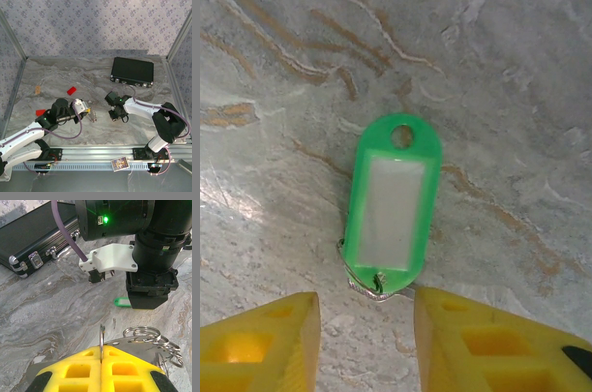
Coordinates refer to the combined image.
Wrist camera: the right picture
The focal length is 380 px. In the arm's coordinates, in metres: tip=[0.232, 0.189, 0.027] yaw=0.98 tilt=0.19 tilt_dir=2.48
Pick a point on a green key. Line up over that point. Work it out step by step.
Green key: at (392, 199)
Spot straight below the gripper: (367, 285)
Error right in the image ≈ 0.008 m
Error up in the image ≈ 0.024 m
Image right, in the arm's axes = (cos(yaw), sin(yaw)) = (cos(0.98), sin(0.98)) = (0.557, 0.830)
Image up, in the arm's axes = (-sin(yaw), cos(yaw)) = (-0.830, 0.557)
Move = error right · image right + error up · image up = 0.008 · (0.557, 0.830) + 0.024 · (-0.830, 0.557) = (-0.015, 0.020) m
Target = tip + move = (0.232, 0.189) + (-0.015, 0.020) = (0.217, 0.209) m
Length of the move = √((-0.015)² + 0.020²) = 0.025 m
Lined up before moving (within 0.02 m)? 0.025 ≥ 0.02, so no
